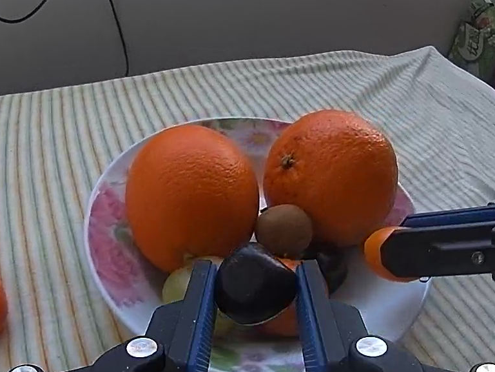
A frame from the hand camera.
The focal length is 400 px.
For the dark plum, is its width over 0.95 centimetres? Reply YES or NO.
YES

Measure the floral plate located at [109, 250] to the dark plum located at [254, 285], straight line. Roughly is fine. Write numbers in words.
Nine centimetres

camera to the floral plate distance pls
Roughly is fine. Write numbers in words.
Seventeen centimetres

